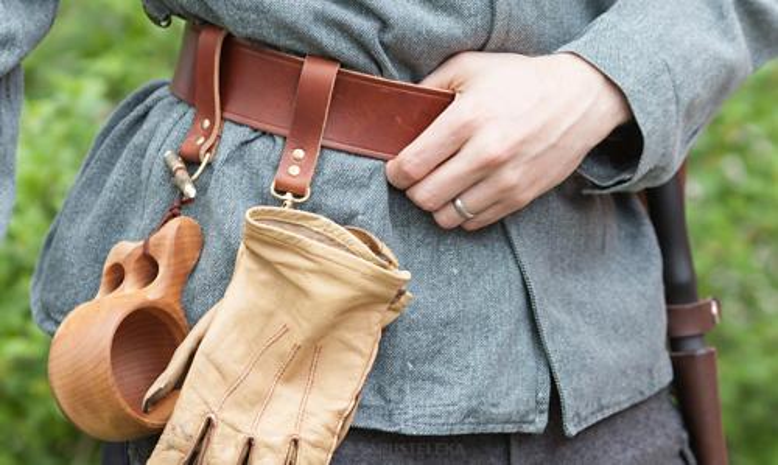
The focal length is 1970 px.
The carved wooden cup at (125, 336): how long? That's around 5.2 in.
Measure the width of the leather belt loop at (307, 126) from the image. That'd be about 0.7 in.
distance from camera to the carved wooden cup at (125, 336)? I'd estimate 43.7 in.
